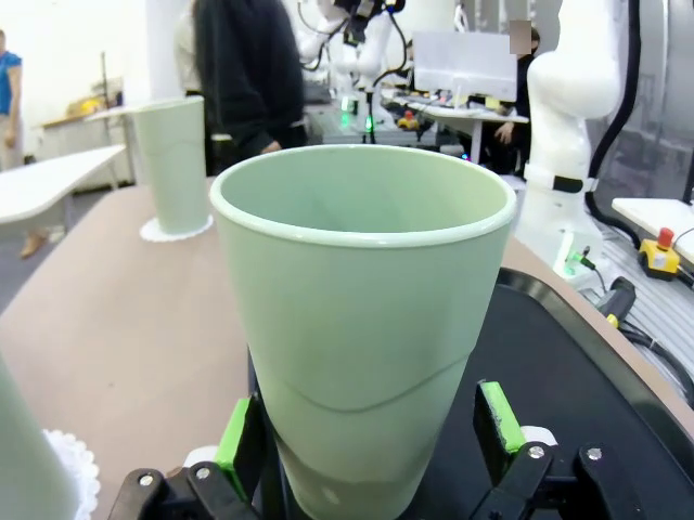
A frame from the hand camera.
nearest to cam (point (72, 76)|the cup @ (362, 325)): The cup @ (362, 325).
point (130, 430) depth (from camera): 8.2 inches.
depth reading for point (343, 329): 3.3 inches.
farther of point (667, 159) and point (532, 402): Point (667, 159).
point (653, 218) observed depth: 29.4 inches.
